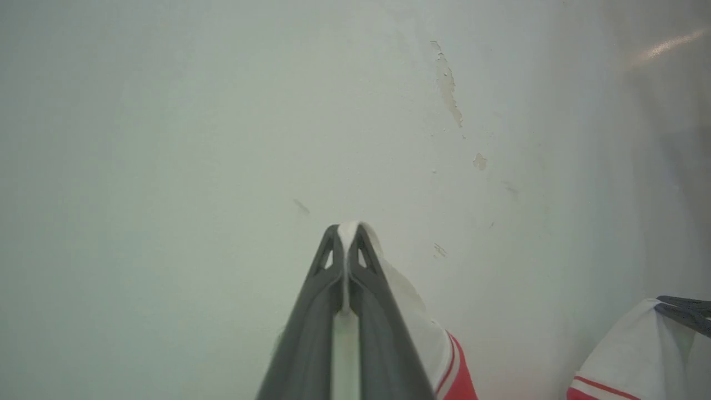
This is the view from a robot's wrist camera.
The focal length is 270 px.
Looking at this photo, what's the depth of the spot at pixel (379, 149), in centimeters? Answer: 23.3
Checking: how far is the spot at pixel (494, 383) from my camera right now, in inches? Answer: 8.2
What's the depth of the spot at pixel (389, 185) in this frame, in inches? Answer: 9.1
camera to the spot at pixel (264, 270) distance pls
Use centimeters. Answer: 16.7
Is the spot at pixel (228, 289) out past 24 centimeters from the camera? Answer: Nope.
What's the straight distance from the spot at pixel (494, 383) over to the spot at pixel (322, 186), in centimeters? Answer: 20.2
